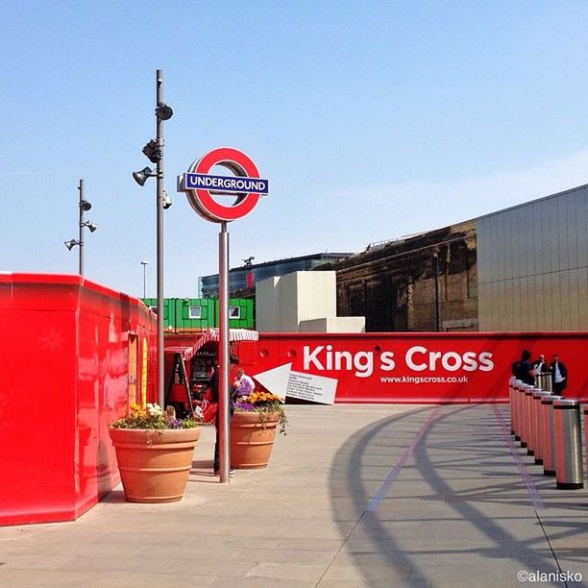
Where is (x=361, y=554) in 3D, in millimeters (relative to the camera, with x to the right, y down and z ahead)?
(600, 2312, 8297)

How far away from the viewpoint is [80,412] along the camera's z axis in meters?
10.4

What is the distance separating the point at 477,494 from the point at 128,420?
441cm

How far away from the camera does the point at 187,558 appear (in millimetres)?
8156

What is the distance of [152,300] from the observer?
203 ft

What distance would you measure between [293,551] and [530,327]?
3781cm

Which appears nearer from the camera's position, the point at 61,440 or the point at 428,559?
the point at 428,559

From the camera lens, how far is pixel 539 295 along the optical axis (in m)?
44.3

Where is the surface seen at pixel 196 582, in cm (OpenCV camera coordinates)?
(-76, 225, 730)

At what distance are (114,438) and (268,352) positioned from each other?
20417 mm

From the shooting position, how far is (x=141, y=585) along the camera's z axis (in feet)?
23.7

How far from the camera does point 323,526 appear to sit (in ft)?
31.6

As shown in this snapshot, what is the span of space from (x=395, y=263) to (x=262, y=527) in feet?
164

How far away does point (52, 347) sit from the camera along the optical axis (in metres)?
10.2

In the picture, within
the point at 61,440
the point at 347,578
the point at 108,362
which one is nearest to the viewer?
the point at 347,578

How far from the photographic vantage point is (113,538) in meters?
9.09

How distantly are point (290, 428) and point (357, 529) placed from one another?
12.5 m

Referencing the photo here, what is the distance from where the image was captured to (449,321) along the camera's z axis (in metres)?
54.1

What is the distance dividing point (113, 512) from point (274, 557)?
308cm

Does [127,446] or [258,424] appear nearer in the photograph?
[127,446]

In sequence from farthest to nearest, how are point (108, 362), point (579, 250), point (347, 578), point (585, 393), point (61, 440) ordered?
point (579, 250) → point (585, 393) → point (108, 362) → point (61, 440) → point (347, 578)

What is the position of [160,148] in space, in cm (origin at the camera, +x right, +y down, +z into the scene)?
(-285, -312, 2005)
